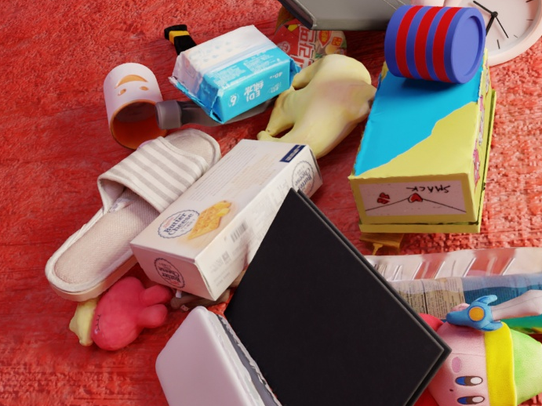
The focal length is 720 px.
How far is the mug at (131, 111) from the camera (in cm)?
102.1
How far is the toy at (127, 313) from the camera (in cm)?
80.6
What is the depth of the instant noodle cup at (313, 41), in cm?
96.9
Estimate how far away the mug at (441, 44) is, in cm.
75.5
